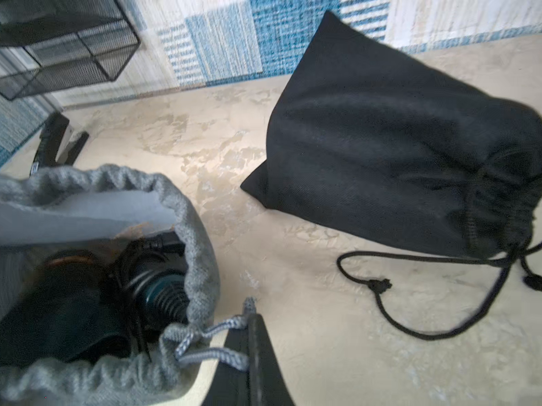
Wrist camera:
Need the farther of point (500,333) and point (148,18) from the camera. Answer in a sentence.

As for point (500,333) and point (148,18), the farther away is point (148,18).

Point (354,142): less than 9 cm from camera?

No

30 cm — is the filled black pouch at pixel (400,158) closer than that to the camera?

Yes

How far does point (496,56) lie from the point of view of this shot? Roughly is fine. Answer in a sentence.

The camera depth at point (496,56) is 33 cm.

What is the depth value of point (384,130)? Roughly is fine. Answer in a sentence.

In camera coordinates, point (384,130) has a depth of 19 cm.

Point (311,140) — depth? Roughly is fine. Answer in a sentence.

From where the picture was taken, point (311,140) is about 21 cm away.

depth of point (133,135)
Roughly is fine. Answer in a sentence.

Point (133,135) sits 41 cm from the camera.

